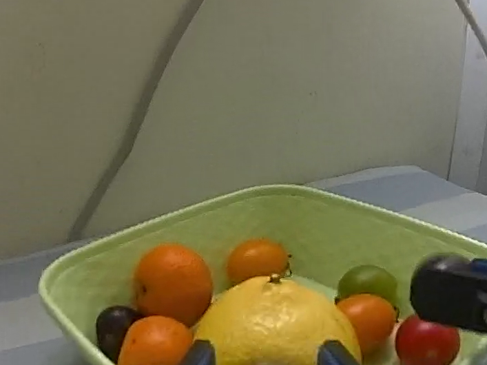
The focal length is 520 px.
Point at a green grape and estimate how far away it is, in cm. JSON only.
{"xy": [369, 282], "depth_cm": 25.4}
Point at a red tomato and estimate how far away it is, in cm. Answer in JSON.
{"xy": [428, 343], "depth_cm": 20.2}
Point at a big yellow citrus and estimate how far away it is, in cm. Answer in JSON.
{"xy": [276, 313], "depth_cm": 17.6}
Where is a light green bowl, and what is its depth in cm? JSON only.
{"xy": [97, 257], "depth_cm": 23.8}
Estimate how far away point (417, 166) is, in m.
0.548
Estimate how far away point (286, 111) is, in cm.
43.7
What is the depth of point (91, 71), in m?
0.339
